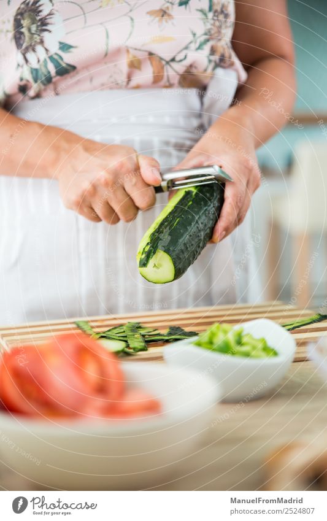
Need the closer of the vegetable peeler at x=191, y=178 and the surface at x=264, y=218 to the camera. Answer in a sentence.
Checking the vegetable peeler at x=191, y=178 against the surface at x=264, y=218, the one with less depth is the vegetable peeler at x=191, y=178.
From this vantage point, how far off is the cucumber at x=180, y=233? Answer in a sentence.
The image puts the cucumber at x=180, y=233 at a depth of 811 millimetres.
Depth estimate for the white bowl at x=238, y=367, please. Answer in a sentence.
Looking through the camera, the white bowl at x=238, y=367 is about 705 millimetres away.
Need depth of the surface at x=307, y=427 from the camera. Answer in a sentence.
The camera sees the surface at x=307, y=427 at a depth of 679 millimetres.
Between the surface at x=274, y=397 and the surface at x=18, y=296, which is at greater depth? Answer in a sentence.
Between the surface at x=274, y=397 and the surface at x=18, y=296, the object deeper in the scene is the surface at x=18, y=296.
